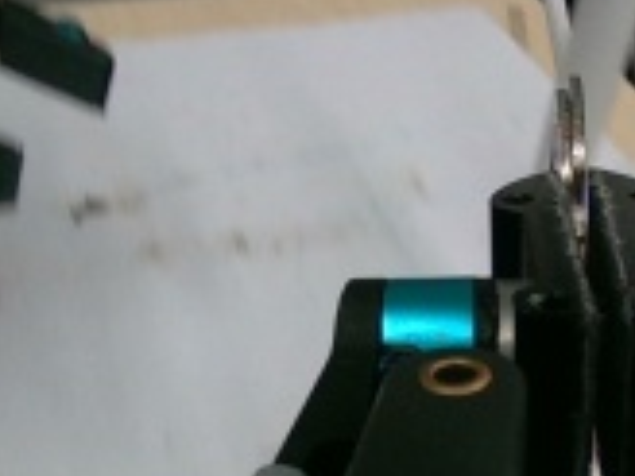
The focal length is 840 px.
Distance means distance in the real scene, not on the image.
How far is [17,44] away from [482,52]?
12.40 inches

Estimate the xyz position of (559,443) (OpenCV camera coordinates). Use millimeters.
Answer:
(26, 22, 87)

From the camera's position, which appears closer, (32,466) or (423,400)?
(423,400)

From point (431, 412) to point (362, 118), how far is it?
0.432 m

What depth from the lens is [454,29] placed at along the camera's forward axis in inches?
22.65

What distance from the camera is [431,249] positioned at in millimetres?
411

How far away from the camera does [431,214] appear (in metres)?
0.431

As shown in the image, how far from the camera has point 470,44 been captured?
22.12 inches

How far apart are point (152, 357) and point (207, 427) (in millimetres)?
42

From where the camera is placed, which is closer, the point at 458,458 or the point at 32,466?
the point at 458,458

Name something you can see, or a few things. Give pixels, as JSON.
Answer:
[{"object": "thin metal key", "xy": [571, 141]}]

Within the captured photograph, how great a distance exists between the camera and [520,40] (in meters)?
0.573

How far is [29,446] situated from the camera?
33.0cm

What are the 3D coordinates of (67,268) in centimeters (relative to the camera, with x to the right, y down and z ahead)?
(-10.5, 1.4, 39.9)

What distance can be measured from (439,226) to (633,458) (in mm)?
342

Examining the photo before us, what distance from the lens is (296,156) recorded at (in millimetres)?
464

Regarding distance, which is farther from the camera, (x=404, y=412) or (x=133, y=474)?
(x=133, y=474)

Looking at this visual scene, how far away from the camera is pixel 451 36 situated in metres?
0.569
